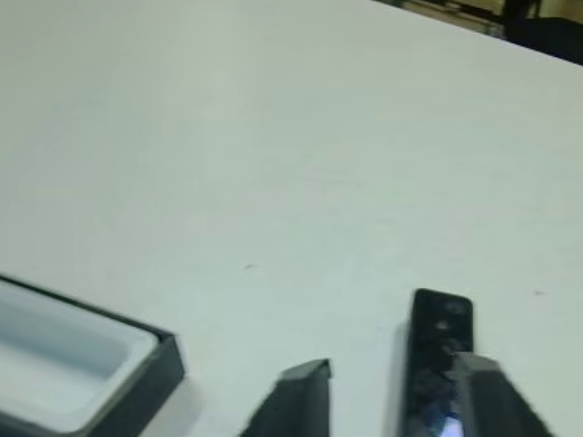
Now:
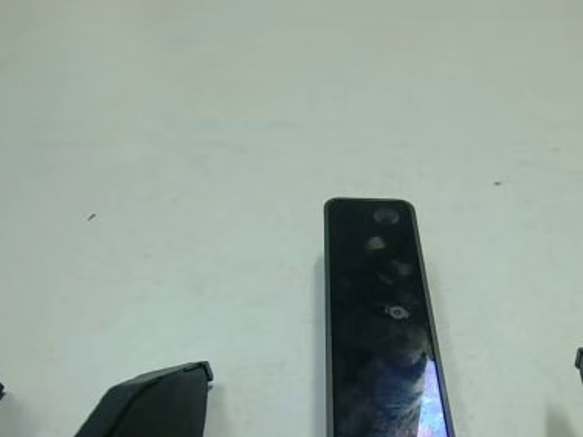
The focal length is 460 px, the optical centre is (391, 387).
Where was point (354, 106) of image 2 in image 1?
[439, 212]
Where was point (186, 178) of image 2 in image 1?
[314, 249]
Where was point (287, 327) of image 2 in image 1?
[371, 368]
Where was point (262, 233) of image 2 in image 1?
[362, 298]
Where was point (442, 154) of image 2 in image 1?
[499, 261]
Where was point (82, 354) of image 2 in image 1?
[236, 360]
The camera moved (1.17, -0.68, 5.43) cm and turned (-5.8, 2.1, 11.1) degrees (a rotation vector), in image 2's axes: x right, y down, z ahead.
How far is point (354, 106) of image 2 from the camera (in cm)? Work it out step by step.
Match in image 1: (439, 212)
Lens distortion: small
Corrected for the turn = (439, 212) rotated by (5.8, -2.1, -11.1) degrees = (383, 152)
Parallax in y = 152 - 106 = 46 px
Pixels from centre = 152 - 387 = -235 px
Depth = (focal length * move down - pixels from centre * move ahead) / parallax = (460 * (-0.68) - (-235) * 5.43) / 46 = (-312.8 - (-1276.05)) / 46 = 963.25 / 46 = 20.9 cm
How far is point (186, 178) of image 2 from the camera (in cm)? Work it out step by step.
Match in image 1: (314, 249)
Lens distortion: small
Corrected for the turn = (314, 249) rotated by (5.8, -2.1, -11.1) degrees = (263, 216)
Parallax in x = 263 - 186 = 77 px
Pixels from centre = 263 - 391 = -128 px
Depth = (focal length * move right - pixels from centre * move ahead) / parallax = (460 * 1.17 - (-128) * 5.43) / 77 = (538.2 - (-695.04)) / 77 = 1233.24 / 77 = 16.0 cm
